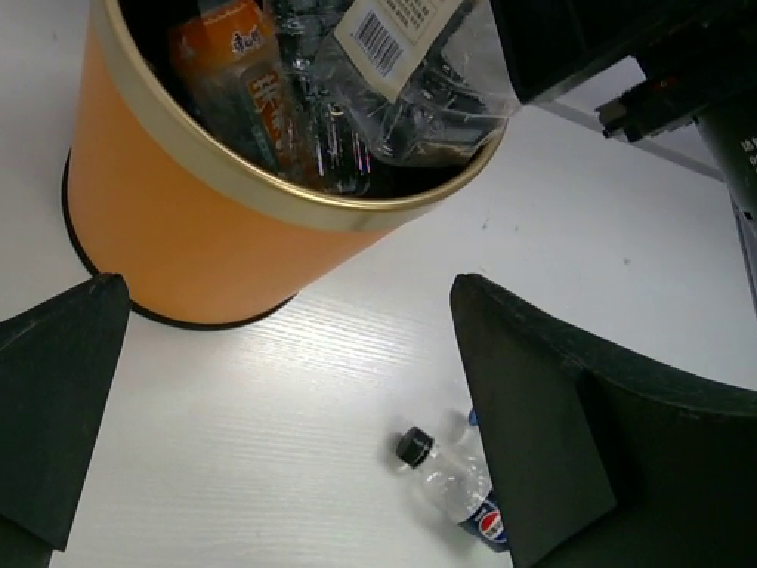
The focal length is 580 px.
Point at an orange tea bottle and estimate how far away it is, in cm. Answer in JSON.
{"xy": [222, 42], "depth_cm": 32.3}
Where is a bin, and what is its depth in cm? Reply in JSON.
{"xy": [212, 241], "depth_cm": 29.9}
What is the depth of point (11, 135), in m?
0.461
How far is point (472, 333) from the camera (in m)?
0.131
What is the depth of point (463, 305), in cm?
13.9
